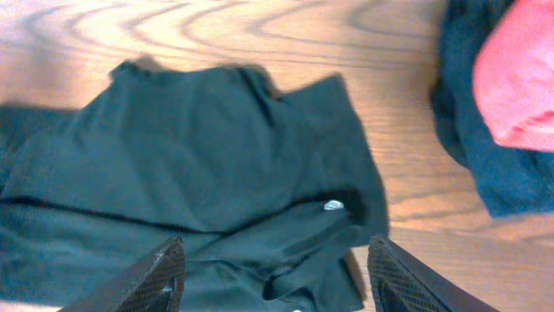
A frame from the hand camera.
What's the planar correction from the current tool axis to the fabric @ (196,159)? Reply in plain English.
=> Aligning the claw with the fabric @ (196,159) in the gripper frame takes 105 mm to the left and 90 mm down.
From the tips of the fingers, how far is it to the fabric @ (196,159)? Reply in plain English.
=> The fabric @ (196,159) is located 298 mm from the end effector's fingertips.
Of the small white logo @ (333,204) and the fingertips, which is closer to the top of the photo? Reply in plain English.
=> The small white logo @ (333,204) is nearer the top of the photo than the fingertips.
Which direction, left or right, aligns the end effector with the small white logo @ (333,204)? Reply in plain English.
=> In the photo, the small white logo @ (333,204) is found to the right of the gripper.
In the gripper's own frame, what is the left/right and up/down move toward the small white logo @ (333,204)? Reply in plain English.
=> The sideways and vertical offset from the gripper's axis to the small white logo @ (333,204) is 64 mm to the right and 107 mm down.
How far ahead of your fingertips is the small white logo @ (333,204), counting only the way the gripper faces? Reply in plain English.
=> The remaining forward travel before the fingers are even with the small white logo @ (333,204) is 186 mm.
